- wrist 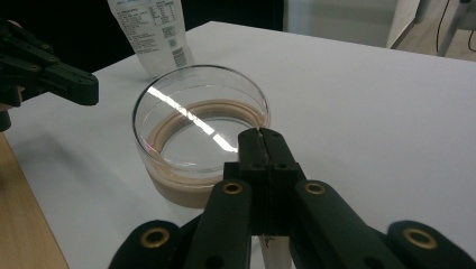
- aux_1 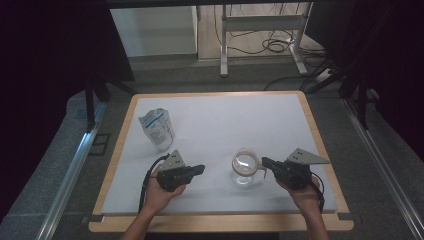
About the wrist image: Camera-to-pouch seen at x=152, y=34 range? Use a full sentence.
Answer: The camera depth at the pouch seen at x=152, y=34 is 37.2 cm.
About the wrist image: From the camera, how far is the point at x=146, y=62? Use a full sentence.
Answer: From where the picture was taken, the point at x=146, y=62 is about 39.8 cm away.
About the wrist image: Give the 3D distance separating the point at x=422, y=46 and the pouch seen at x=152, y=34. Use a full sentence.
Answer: Taking depth into account, the point at x=422, y=46 and the pouch seen at x=152, y=34 are 205.0 cm apart.
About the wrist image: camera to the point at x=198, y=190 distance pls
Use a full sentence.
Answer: The point at x=198, y=190 sits 10.7 cm from the camera.
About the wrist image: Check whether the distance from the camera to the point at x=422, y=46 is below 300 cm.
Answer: yep
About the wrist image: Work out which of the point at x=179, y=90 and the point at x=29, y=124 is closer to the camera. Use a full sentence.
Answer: Of the point at x=179, y=90 and the point at x=29, y=124, the one in front from the camera's view is the point at x=179, y=90.
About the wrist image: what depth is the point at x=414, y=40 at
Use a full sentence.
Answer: The point at x=414, y=40 lies at roughly 181.6 cm from the camera.
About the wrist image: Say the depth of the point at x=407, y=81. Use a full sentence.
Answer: Measured from the camera, the point at x=407, y=81 is 32.8 cm away.
